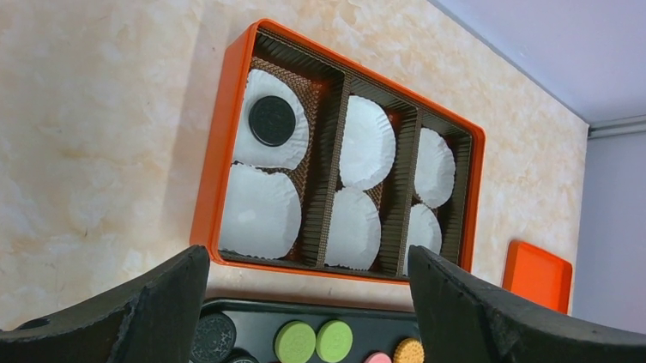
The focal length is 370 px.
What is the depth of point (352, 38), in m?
0.420
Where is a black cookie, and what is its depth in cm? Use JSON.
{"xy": [215, 334], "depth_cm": 31.9}
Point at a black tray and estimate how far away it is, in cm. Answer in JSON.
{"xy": [382, 328], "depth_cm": 44.2}
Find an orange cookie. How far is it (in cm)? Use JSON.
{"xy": [410, 351], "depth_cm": 45.4}
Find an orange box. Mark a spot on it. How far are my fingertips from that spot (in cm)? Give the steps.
Where the fingertips would meet: at (306, 254), depth ≈ 14.9 cm
Orange box: at (271, 46), depth ≈ 33.0 cm
Ahead = object depth − fingertip depth = 33.0 − 14.9 = 18.1 cm
Right of the fingertips ≈ -3.1 cm
Down from the fingertips ≈ -16.1 cm
Straight-line distance = √(ahead² + right² + down²) = √(18.1² + (-3.1)² + (-16.1)²) = 24.4 cm
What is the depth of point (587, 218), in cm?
79.2
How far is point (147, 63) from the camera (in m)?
0.303
